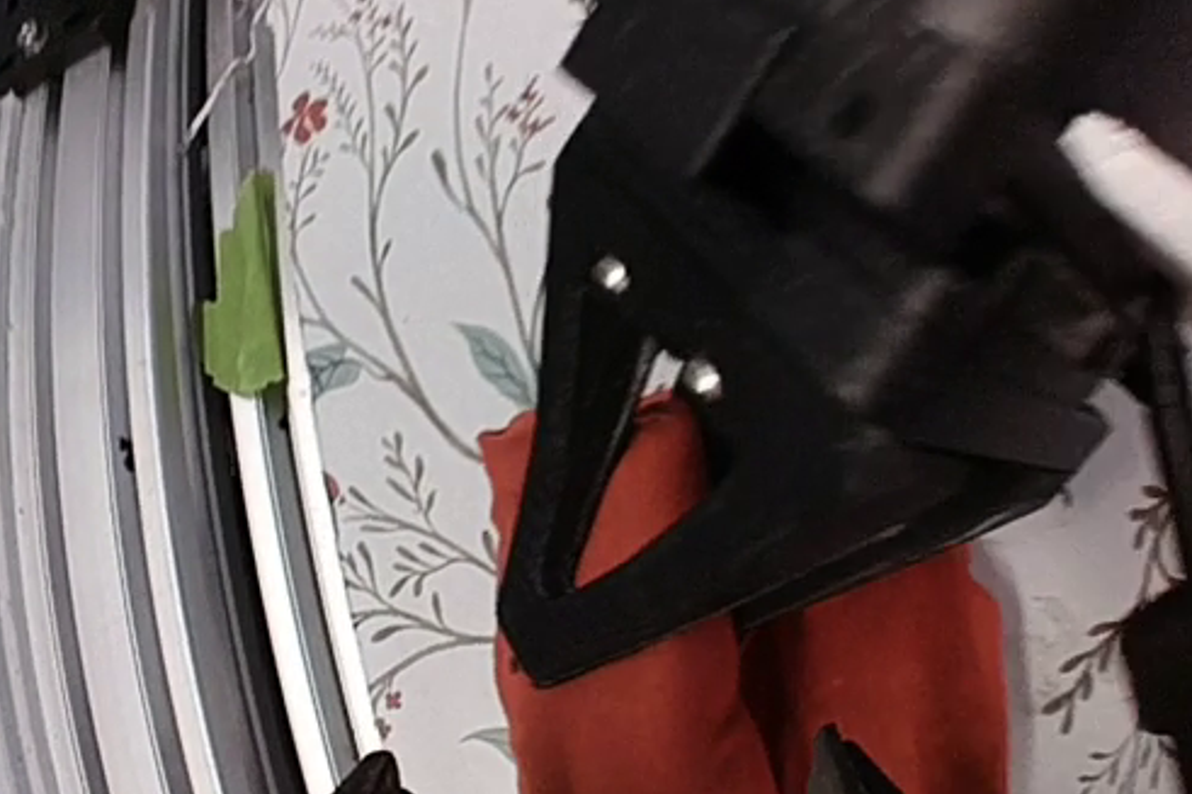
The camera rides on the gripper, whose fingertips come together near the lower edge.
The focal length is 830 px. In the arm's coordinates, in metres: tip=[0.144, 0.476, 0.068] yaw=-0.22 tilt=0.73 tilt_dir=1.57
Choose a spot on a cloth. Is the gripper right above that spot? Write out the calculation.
Cloth: at (668, 758)
Going straight down, the gripper lands at: (635, 756)
Offset right in the picture ~ 0.005 m
Offset up in the picture ~ 0.000 m
Picture right, in the arm's axes = (cos(yaw), sin(yaw)) = (cos(-0.22), sin(-0.22)) = (0.976, -0.218)
Picture up, in the arm's axes = (-sin(yaw), cos(yaw)) = (0.218, 0.976)
Move = offset right * picture right + offset up * picture up = 0.005 * (0.976, -0.218) + 0.000 * (0.218, 0.976) = (0.005, -0.001) m
Target = tip + move = (0.144, 0.476) + (0.005, -0.001) = (0.149, 0.475) m
Distance to move = sqrt(0.005**2 + (-0.001)**2) = 0.005 m
Lined up (within 0.02 m)? 0.005 < 0.02, so yes
